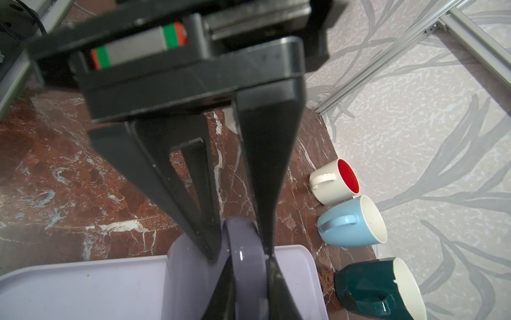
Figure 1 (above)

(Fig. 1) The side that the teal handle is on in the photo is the right.
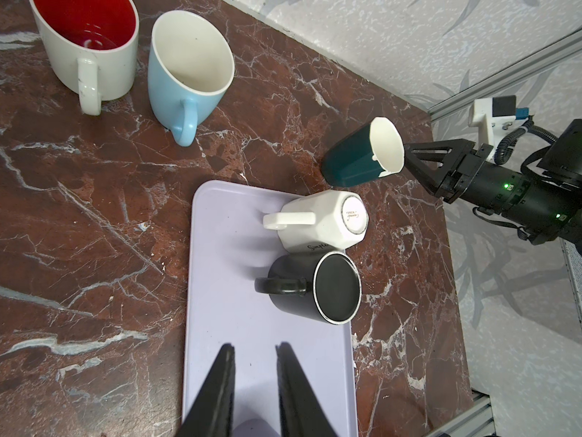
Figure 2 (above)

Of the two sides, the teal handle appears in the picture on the left.
